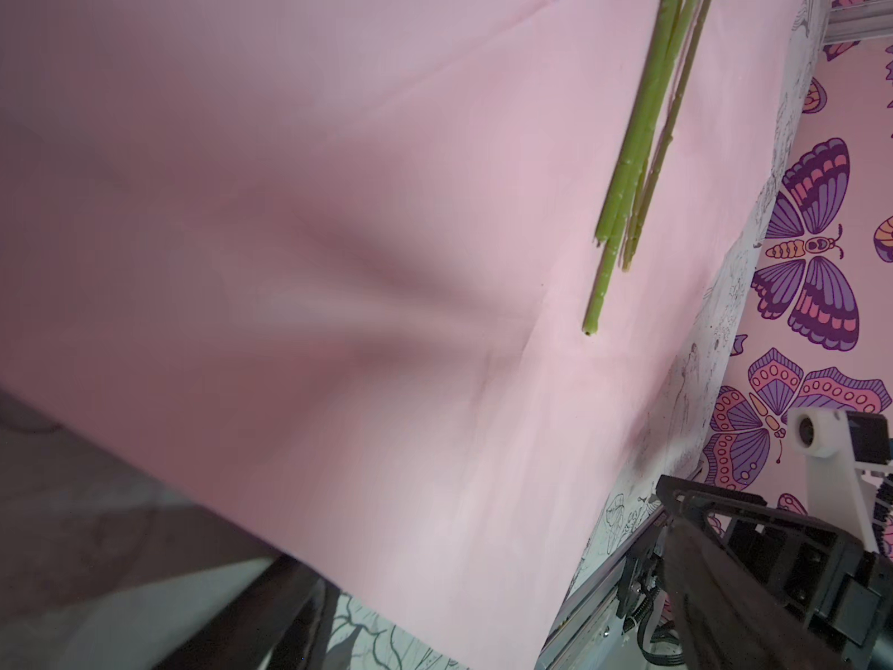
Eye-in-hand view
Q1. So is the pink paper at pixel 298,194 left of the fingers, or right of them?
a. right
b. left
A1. b

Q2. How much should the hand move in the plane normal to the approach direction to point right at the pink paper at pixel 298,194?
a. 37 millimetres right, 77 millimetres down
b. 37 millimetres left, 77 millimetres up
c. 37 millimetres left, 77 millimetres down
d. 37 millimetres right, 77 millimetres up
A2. b

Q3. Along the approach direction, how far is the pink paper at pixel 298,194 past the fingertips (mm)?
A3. 13 millimetres

